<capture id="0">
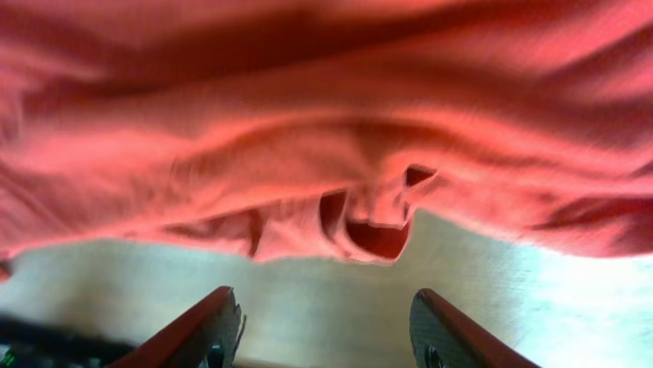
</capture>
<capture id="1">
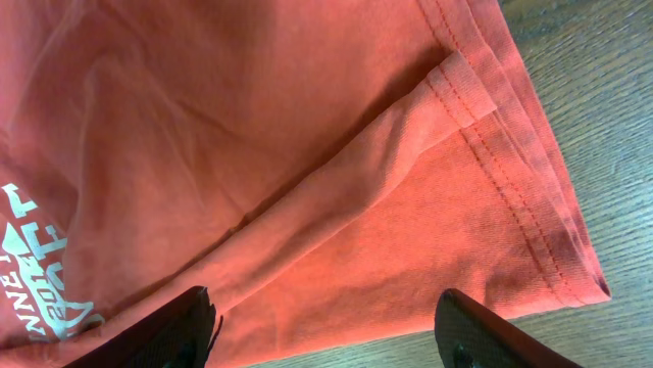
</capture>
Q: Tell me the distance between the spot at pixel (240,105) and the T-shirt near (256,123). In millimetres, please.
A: Just about 13 millimetres.
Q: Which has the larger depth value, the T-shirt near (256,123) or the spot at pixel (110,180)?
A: The spot at pixel (110,180) is more distant.
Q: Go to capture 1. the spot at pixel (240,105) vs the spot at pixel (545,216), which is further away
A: The spot at pixel (240,105) is more distant.
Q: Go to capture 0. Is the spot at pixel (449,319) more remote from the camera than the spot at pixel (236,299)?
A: no
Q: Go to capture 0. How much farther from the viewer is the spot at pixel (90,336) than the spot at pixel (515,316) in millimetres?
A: Around 198 millimetres deeper.
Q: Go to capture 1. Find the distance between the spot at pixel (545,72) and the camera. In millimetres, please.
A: It's roughly 124 millimetres from the lens.
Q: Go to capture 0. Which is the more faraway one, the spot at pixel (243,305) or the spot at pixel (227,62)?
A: That would be the spot at pixel (243,305).
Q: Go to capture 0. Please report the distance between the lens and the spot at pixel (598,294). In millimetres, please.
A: It's roughly 153 millimetres from the lens.
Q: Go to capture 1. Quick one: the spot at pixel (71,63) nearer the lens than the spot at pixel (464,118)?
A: no
